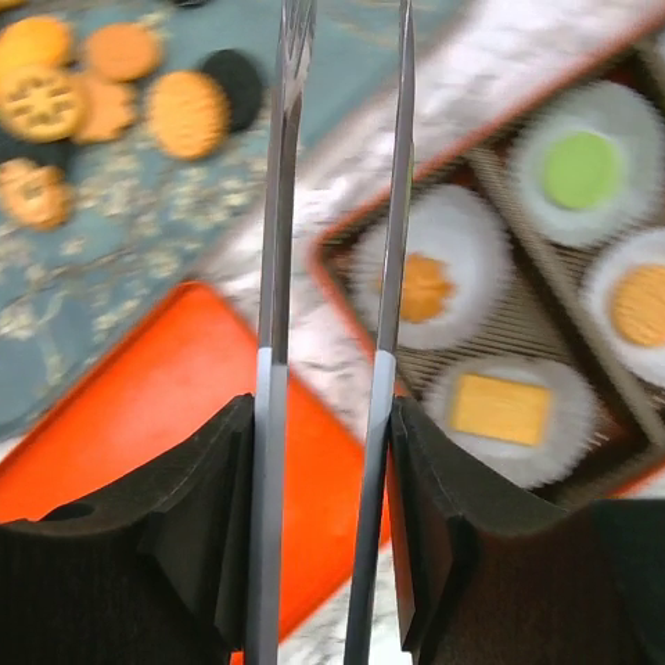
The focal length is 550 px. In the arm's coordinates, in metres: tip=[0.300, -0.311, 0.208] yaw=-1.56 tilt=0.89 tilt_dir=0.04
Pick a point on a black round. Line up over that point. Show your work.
Black round: pixel (232, 85)
Going straight down, the gripper lands at: (349, 373)
Gap right in the image ~ -0.069 m
Gap up in the image ~ 0.173 m
Image right, in the arm's axes = (cos(yaw), sin(yaw)) = (cos(-1.56), sin(-1.56)) = (0.011, -1.000)
Image up, in the arm's axes = (-sin(yaw), cos(yaw)) = (1.000, 0.011)
Move = gap right * image right + gap up * image up = -0.069 * (0.011, -1.000) + 0.173 * (1.000, 0.011) = (0.172, 0.071) m
New position = tip + move = (0.300, -0.311) + (0.172, 0.071) = (0.472, -0.240) m
Distance to move = sqrt(0.172**2 + 0.071**2) = 0.186 m
Already lined up (within 0.02 m)? 0.186 >= 0.02, so no
